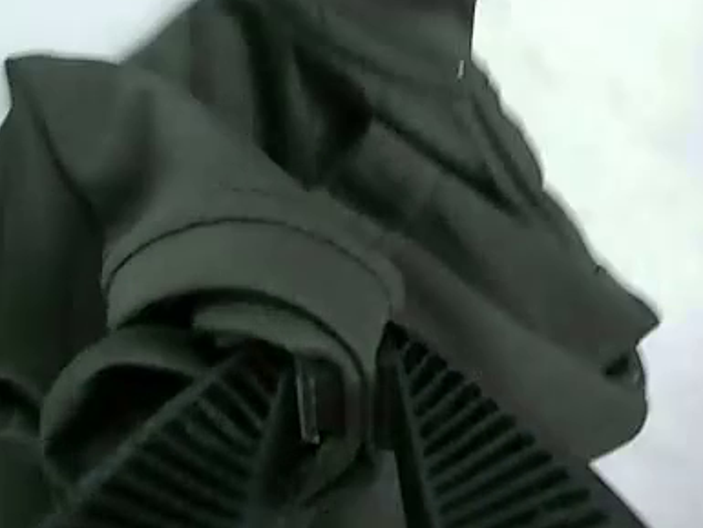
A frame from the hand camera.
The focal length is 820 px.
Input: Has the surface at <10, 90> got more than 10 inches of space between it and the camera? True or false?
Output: False
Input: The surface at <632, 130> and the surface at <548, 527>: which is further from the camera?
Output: The surface at <632, 130>
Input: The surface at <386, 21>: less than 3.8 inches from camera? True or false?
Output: False
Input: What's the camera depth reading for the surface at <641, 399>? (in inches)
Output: Roughly 8.0 inches
